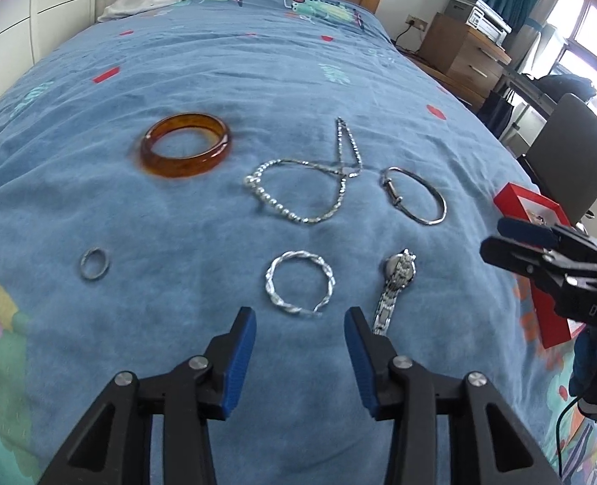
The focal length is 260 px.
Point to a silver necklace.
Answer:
[308,184]

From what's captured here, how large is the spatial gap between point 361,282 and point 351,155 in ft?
0.400

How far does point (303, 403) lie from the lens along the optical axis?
114 mm

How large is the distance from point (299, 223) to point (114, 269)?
120mm

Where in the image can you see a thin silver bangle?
[415,196]

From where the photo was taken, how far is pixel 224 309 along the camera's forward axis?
0.430 ft

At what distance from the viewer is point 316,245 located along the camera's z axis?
16.2 cm

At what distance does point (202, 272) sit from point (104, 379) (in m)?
0.086

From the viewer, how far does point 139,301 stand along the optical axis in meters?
0.121

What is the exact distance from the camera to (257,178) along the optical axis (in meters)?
0.178

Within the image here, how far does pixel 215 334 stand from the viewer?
123 millimetres

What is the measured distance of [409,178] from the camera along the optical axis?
8.99 inches

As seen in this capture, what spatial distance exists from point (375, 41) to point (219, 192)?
108.7 centimetres

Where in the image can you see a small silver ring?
(93, 262)

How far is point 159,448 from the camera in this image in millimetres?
84

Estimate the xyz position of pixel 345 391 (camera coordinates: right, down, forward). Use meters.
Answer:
(0.025, 0.080, 0.121)

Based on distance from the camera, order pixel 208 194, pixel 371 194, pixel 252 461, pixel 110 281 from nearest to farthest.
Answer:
1. pixel 252 461
2. pixel 110 281
3. pixel 208 194
4. pixel 371 194

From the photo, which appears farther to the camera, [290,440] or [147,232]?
[147,232]

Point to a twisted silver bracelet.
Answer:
(299, 287)

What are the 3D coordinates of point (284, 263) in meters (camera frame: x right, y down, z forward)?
(-0.008, 0.013, 0.152)

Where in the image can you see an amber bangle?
(186,144)

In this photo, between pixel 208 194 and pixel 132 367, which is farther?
pixel 208 194

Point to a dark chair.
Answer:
(570, 151)
